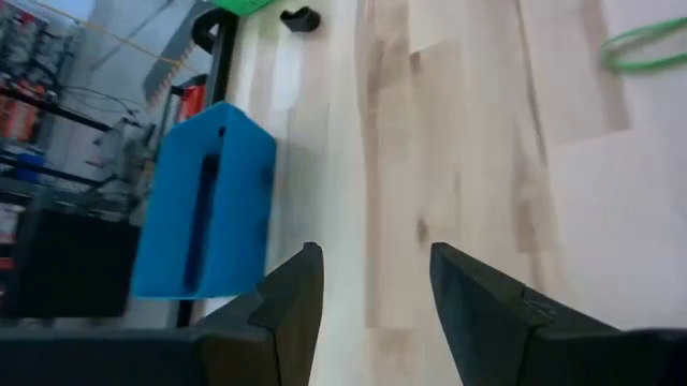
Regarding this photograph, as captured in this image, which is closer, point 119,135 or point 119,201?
point 119,201

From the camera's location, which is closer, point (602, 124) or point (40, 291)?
point (602, 124)

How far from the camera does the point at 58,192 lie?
2384 mm

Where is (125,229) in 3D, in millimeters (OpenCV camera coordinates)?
(-1489, 226, 2320)

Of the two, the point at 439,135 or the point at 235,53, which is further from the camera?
the point at 235,53

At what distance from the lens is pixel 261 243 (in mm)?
332

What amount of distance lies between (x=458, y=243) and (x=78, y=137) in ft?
14.48

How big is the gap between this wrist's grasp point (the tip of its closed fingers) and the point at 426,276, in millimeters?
138

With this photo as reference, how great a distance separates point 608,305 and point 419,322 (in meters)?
0.10

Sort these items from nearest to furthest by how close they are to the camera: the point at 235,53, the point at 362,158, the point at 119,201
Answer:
the point at 362,158 < the point at 235,53 < the point at 119,201

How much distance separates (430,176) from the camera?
25.4cm

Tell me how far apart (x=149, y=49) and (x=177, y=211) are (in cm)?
369.7

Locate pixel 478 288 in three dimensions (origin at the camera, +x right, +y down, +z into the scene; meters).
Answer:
(0.028, 0.020, 0.075)

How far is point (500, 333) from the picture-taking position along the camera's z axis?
0.07m

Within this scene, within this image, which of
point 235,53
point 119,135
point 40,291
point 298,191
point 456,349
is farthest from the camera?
point 119,135

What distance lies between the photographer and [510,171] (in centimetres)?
22.1

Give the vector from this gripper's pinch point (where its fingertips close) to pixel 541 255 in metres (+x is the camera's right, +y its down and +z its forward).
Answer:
(0.102, 0.015, 0.089)

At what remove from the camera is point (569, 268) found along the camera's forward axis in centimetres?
18.9

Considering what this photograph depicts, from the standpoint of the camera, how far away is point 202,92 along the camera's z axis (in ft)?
5.27

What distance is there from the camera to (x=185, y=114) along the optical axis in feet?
5.16

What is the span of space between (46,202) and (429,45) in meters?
2.66

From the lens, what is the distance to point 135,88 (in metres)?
3.26

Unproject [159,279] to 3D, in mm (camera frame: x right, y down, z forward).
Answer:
(-196, 87, 361)

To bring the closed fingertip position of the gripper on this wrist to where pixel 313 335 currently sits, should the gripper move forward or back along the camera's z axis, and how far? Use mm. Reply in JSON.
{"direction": "back", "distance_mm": 21}

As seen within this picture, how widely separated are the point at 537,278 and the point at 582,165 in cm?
7.0

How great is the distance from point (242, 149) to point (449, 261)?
0.902ft

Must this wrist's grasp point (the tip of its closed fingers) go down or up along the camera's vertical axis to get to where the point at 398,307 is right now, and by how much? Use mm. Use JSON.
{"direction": "down", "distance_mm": 58}
